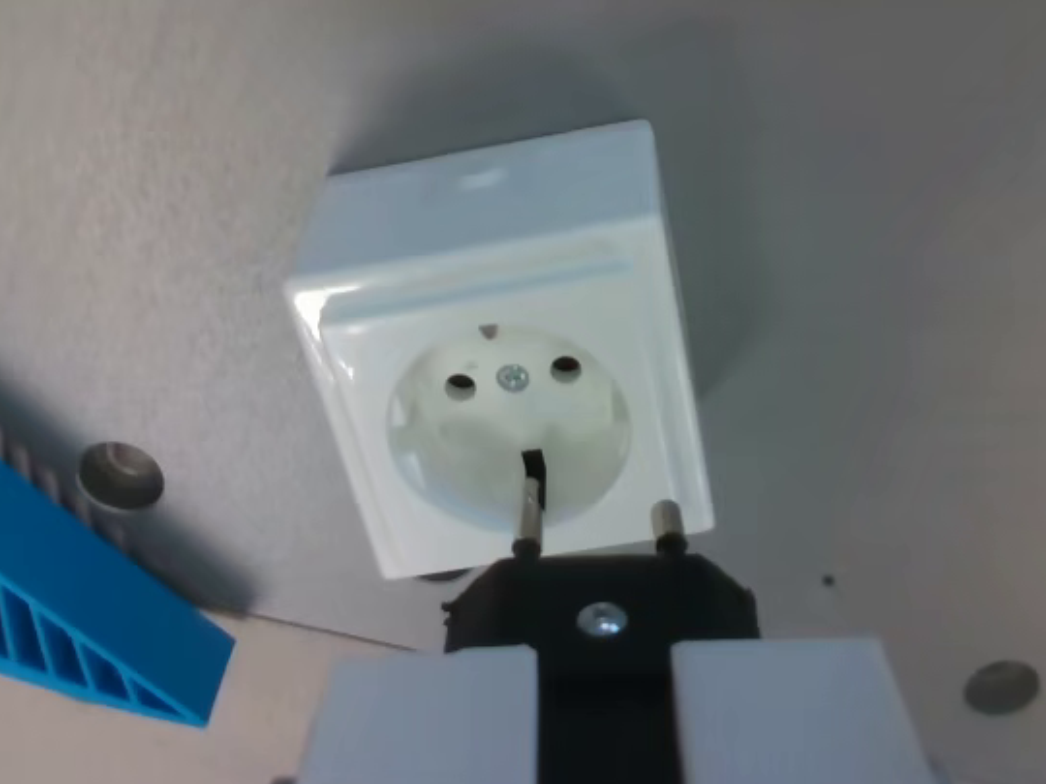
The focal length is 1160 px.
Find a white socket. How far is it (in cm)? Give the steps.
Position in the image: (483, 299)
Edges: (317, 383), (680, 324)
Size in pixels = sqrt((680 - 317)^2 + (383 - 324)^2) = 368 px
Actual size ≈ 5.9 cm
Distance from the camera = focal length * actual size / size in pixels = 1160 * 5.9 / 368 = 18.6 cm
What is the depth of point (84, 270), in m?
0.233
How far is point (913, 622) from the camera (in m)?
0.276
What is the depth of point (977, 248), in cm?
22.9
